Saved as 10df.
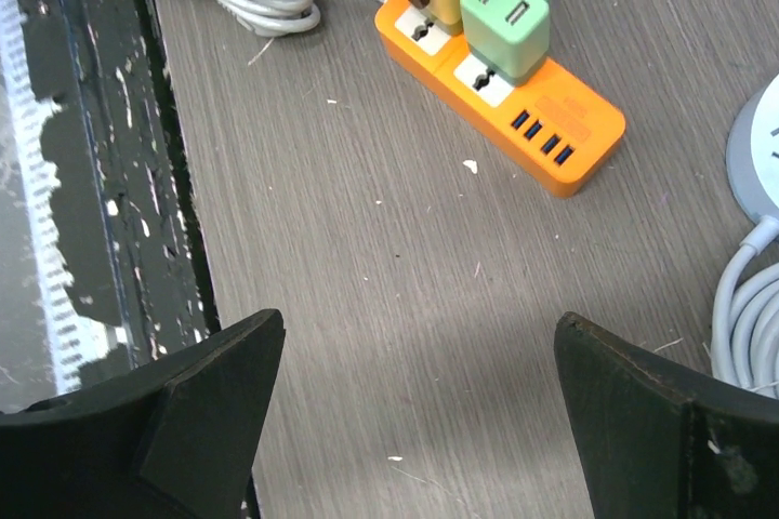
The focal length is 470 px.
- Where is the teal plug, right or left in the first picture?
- Right.
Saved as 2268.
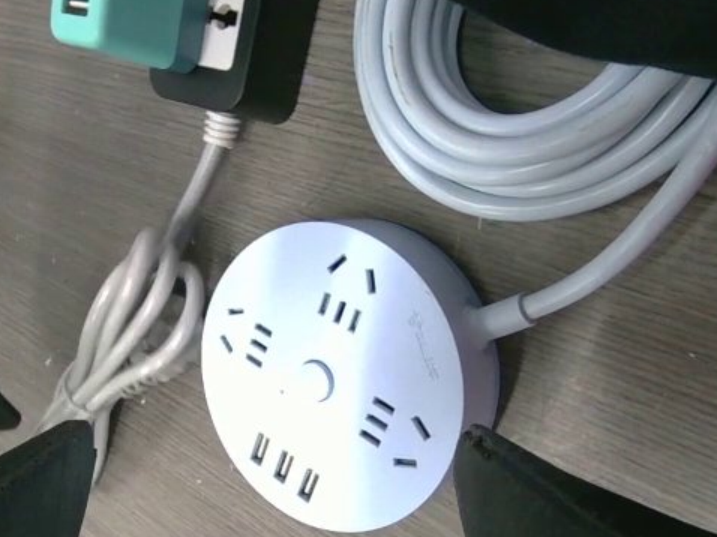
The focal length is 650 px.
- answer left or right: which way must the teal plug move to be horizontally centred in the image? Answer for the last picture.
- Right.
